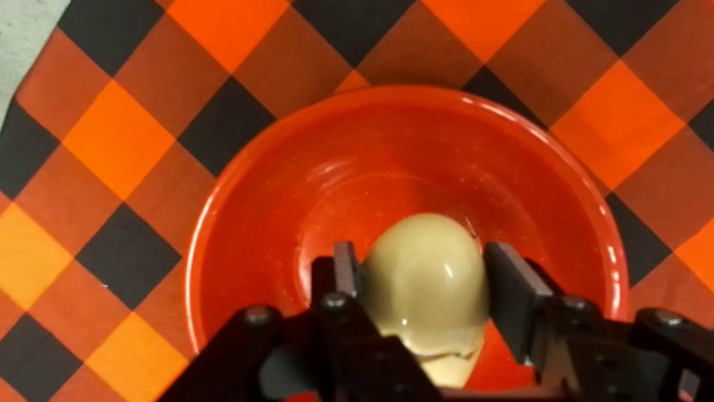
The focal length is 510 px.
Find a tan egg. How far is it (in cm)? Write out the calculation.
Location: (425, 280)
Opposite edges: (378, 238), (484, 336)
Size in the image = √((484 − 378)² + (336 − 238)²) = 144 px
True size ≈ 4.5 cm
Depth = focal length × true size ÷ size in the image = 510 × 4.5 ÷ 144 = 15.9 cm
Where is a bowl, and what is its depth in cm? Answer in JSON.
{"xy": [256, 204], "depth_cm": 21.2}
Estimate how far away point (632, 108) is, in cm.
21.8
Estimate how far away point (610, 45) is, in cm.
21.4
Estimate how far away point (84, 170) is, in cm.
24.9
